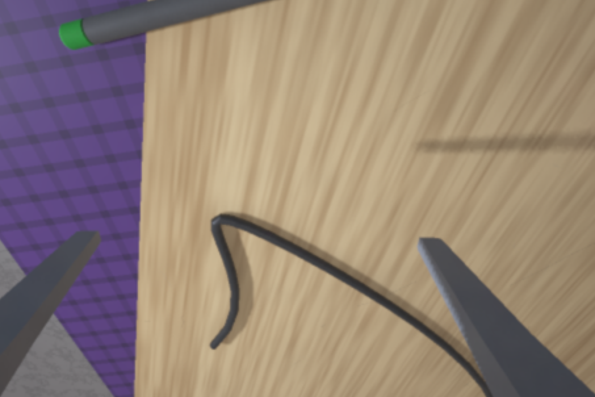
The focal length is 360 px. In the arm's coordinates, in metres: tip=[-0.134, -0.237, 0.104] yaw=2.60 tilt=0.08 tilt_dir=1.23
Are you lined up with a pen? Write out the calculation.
Pen: at (189, 4)
Where the gripper would land: (262, 147)
Gap right in the picture ≈ -0.026 m
Gap up in the picture ≈ 0.063 m
Picture right, in the arm's axes = (cos(yaw), sin(yaw)) = (cos(2.60), sin(2.60)) = (-0.857, 0.516)
Picture up, in the arm's axes = (-sin(yaw), cos(yaw)) = (-0.516, -0.857)
Move = gap right × picture right + gap up × picture up = -0.026 × (-0.857, 0.516) + 0.063 × (-0.516, -0.857) = (-0.010, -0.067) m
Goal = tip + move = (-0.134, -0.237) + (-0.010, -0.067) = (-0.144, -0.304) m
Distance to move = √((-0.010)² + (-0.067)²) = 0.068 m
Lined up (within 0.02 m)? 0.068 ≥ 0.02, so no
